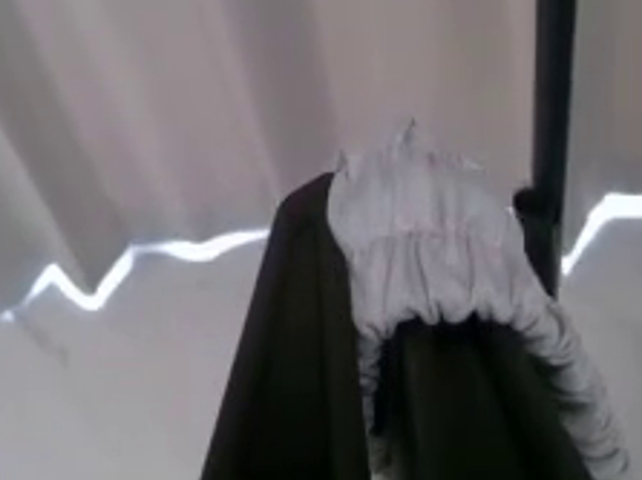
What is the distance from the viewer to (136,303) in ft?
4.95

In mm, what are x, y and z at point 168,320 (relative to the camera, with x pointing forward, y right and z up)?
(1475, -244, -129)

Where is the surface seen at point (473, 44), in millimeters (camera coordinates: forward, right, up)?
(1275, 204, 264)

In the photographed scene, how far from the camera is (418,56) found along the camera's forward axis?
1.30m

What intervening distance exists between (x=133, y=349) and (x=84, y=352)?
0.264 ft

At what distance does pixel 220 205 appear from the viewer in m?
1.50

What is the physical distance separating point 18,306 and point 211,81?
539mm

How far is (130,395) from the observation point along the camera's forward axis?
1.39 m

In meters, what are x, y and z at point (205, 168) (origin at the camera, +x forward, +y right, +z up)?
(1.433, -0.179, 0.109)

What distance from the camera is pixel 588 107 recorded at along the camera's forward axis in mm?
1329

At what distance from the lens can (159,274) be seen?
5.072 ft

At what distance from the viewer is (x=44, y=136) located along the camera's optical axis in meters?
1.36

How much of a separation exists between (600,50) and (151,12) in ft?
1.97

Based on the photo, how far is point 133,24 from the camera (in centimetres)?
124.0

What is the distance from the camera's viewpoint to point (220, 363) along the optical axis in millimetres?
1374
